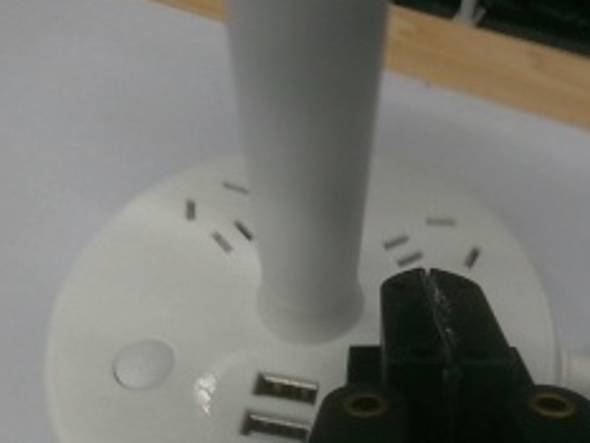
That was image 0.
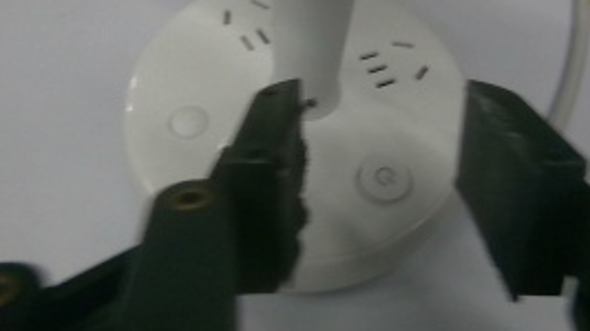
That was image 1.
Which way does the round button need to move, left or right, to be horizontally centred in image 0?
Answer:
Right.
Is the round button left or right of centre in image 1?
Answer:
Right.
